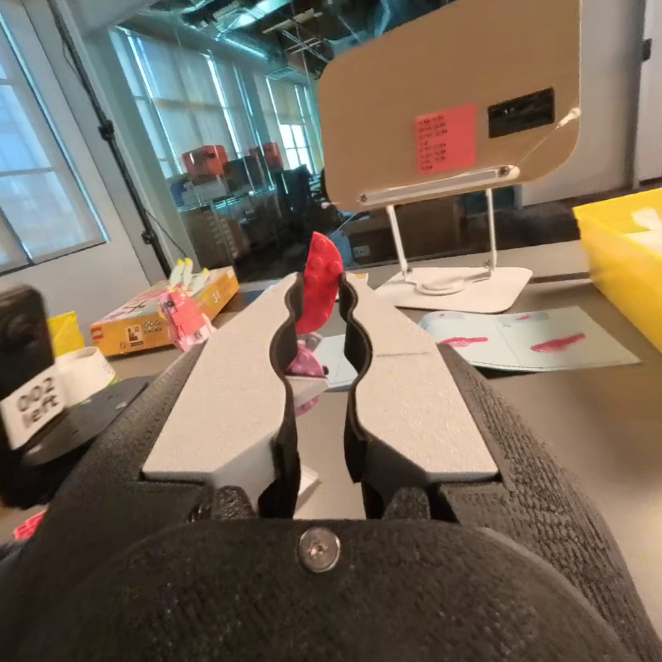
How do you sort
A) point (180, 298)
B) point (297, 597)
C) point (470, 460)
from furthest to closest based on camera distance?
point (180, 298) → point (470, 460) → point (297, 597)

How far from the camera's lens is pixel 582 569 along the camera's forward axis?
55 mm

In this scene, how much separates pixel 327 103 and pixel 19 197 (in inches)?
132.29

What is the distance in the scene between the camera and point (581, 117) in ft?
10.494

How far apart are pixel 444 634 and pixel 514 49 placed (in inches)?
21.94

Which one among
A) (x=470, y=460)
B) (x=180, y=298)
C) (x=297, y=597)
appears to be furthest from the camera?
(x=180, y=298)

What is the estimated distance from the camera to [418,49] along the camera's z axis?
448 millimetres

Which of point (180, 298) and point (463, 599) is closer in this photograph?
point (463, 599)

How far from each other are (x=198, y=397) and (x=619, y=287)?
443 millimetres

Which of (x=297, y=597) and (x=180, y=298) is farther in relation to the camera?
(x=180, y=298)

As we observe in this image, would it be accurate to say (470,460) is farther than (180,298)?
No

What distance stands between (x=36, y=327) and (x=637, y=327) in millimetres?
494

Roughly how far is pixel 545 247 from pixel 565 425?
1.483ft

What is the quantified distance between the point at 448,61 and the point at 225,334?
523 millimetres

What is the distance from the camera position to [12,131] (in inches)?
103.11

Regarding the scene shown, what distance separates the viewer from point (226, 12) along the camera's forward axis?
11.570 ft

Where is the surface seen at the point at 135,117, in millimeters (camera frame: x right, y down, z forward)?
(-1914, -2093, 3199)

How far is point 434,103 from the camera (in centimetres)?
45.5

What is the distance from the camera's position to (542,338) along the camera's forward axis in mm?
383

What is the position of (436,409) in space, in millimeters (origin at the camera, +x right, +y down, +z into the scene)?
(23, 17, 78)

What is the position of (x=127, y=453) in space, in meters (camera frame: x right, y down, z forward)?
(-0.040, 0.023, 0.069)

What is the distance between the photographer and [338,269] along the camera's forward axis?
5.76 inches

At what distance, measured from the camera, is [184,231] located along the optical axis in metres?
3.662
